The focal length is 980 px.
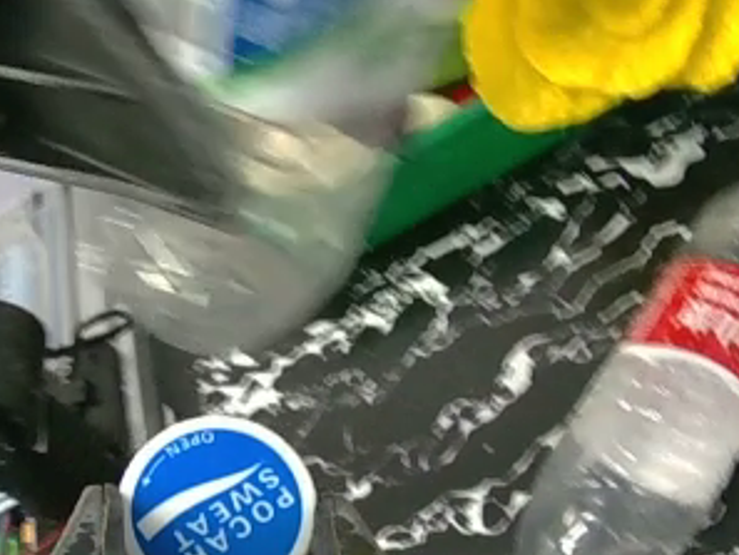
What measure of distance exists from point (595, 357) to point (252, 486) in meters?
0.381

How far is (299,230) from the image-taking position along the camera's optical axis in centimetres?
23.5

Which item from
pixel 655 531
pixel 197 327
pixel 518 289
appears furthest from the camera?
pixel 518 289

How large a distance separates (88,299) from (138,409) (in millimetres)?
124

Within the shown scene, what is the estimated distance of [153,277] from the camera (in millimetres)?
244

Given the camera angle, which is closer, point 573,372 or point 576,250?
point 573,372

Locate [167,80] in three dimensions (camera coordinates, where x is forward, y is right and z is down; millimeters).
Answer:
(207, -43, -41)

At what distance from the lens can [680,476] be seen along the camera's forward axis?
39.3 cm

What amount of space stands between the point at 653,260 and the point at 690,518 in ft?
0.509

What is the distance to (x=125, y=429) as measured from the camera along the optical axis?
1.931 feet

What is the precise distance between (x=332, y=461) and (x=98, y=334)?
0.217 metres

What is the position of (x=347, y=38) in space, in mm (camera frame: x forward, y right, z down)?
(200, -5, -47)

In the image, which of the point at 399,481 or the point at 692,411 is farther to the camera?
the point at 399,481

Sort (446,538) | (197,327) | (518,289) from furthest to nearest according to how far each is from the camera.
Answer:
(518,289)
(446,538)
(197,327)

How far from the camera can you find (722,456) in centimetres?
39.9

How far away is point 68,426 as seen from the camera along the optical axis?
0.527 m

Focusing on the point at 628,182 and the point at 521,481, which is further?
the point at 628,182

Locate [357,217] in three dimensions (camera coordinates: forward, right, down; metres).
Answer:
(0.251, -0.004, -0.015)

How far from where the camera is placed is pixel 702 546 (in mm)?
414

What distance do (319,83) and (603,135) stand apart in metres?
0.396

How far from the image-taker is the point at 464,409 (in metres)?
0.502

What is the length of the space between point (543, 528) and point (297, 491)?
27.9 cm

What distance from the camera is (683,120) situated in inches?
21.92
